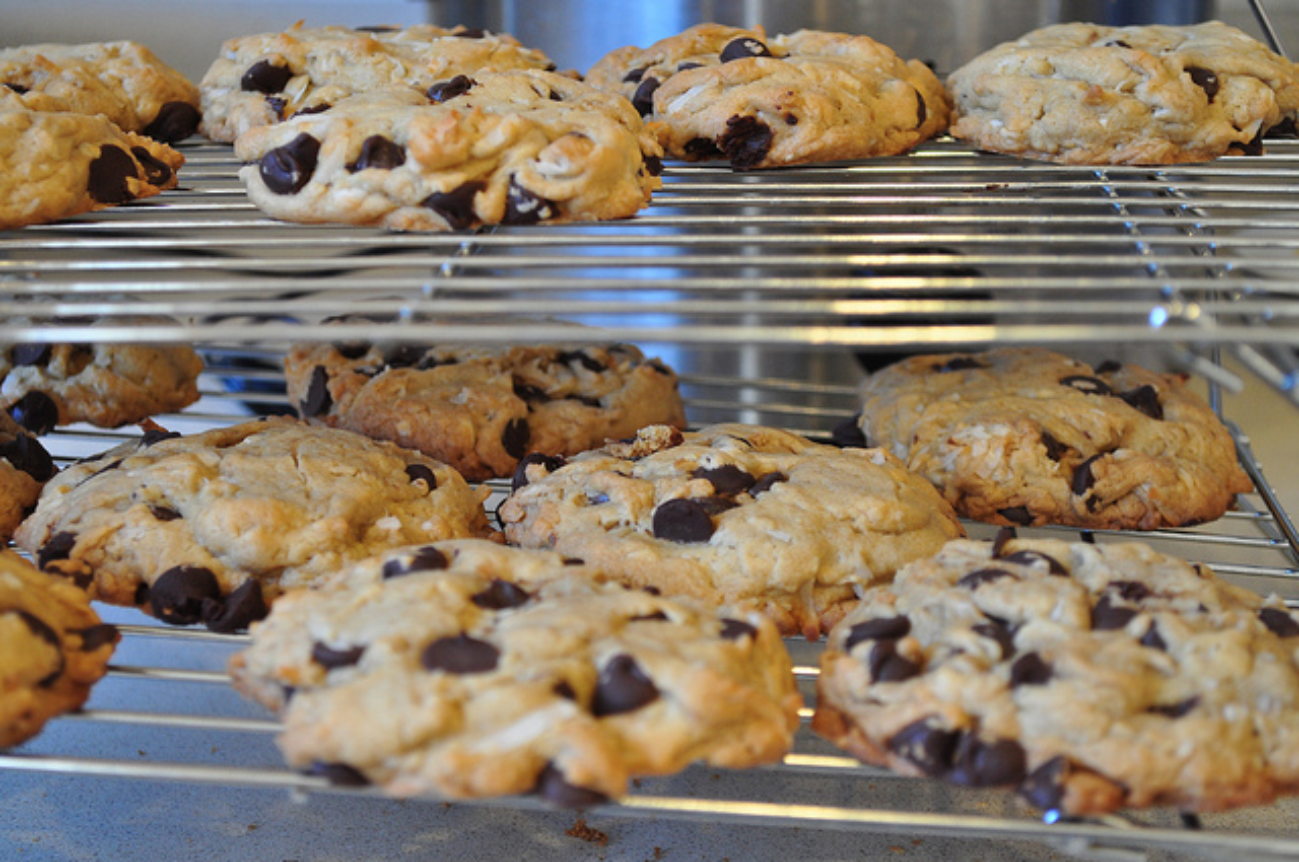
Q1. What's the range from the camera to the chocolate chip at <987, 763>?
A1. 23.2cm.

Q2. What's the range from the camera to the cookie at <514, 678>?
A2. 23.3cm.

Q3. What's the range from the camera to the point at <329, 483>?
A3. 29.7cm.

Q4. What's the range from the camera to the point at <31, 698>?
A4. 24.3cm.

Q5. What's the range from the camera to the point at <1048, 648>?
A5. 24.5cm.

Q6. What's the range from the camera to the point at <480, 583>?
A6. 25.6cm.

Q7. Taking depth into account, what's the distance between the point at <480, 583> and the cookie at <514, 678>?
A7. 2.7cm.

